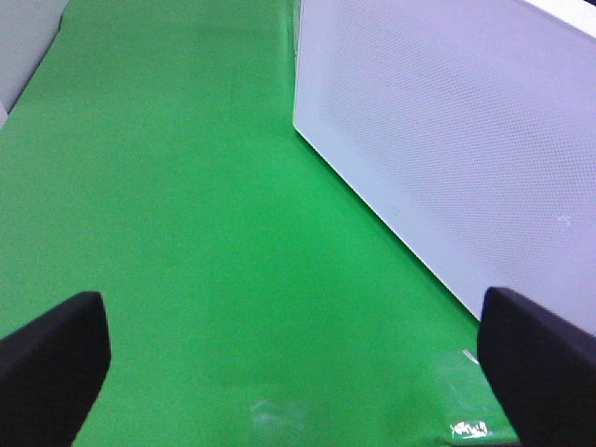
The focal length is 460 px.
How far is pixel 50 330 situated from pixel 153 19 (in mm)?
683

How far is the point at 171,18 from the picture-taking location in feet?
2.269

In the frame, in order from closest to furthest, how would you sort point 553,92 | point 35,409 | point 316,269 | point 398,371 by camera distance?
point 35,409
point 553,92
point 398,371
point 316,269

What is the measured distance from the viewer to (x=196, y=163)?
503 millimetres

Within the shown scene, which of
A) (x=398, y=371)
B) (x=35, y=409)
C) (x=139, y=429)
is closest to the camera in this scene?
(x=35, y=409)

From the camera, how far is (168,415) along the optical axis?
0.338m

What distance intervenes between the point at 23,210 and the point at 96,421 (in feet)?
0.738

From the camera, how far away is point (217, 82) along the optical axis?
59.7cm

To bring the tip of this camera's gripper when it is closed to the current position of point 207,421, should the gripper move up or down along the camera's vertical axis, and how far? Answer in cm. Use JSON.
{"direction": "down", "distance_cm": 12.7}

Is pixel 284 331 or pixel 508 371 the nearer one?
pixel 508 371

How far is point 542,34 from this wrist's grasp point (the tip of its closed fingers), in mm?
221

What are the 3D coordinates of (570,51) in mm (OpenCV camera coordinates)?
(142, -78, 240)

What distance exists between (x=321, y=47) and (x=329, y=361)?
0.277 meters

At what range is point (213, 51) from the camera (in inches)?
25.24

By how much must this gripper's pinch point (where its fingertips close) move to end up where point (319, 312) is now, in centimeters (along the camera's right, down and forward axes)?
(2.0, 6.2, 27.6)

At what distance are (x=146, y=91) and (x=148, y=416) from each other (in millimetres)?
388

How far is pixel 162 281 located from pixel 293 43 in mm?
410

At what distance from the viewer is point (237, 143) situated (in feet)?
1.726

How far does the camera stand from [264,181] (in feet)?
1.610

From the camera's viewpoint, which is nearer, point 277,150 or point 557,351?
point 557,351

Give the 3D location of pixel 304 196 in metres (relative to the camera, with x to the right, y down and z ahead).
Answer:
(0.009, -0.007, 0.479)

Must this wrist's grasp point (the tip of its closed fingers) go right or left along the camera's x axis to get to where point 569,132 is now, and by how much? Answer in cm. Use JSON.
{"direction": "right", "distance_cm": 15.2}

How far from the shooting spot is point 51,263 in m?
0.416

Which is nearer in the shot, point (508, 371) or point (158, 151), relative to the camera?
point (508, 371)

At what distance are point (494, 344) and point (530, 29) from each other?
20.6 centimetres

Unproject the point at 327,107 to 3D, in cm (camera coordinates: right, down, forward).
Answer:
(3.1, -9.6, 45.9)

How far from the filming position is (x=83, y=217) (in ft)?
1.473
